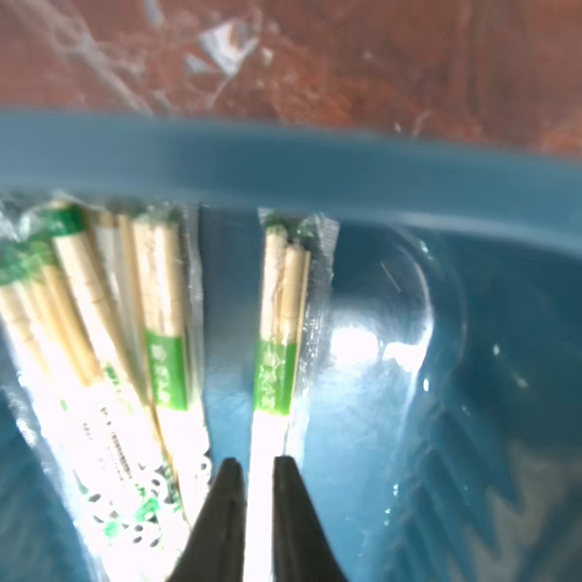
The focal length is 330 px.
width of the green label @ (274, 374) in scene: 12 millimeters
